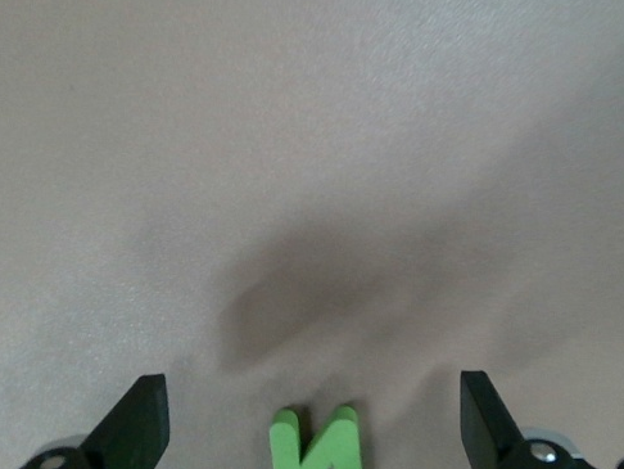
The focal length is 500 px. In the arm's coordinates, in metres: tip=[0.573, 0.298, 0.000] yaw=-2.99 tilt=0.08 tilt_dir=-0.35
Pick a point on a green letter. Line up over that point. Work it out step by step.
Green letter: pixel (334, 449)
Where the gripper would land: (316, 374)
Gap right in the picture ~ 0.007 m
Gap up in the picture ~ -0.022 m
Picture right, in the arm's axes = (cos(yaw), sin(yaw)) = (cos(-2.99), sin(-2.99)) = (-0.989, -0.151)
Picture up, in the arm's axes = (-sin(yaw), cos(yaw)) = (0.151, -0.989)
Move = gap right * picture right + gap up * picture up = 0.007 * (-0.989, -0.151) + (-0.022) * (0.151, -0.989) = (-0.010, 0.021) m
Target = tip + move = (0.573, 0.298) + (-0.010, 0.021) = (0.563, 0.319) m
Distance to move = sqrt((-0.010)**2 + 0.021**2) = 0.023 m
Lined up before the move (within 0.02 m)? 0.023 >= 0.02, so no
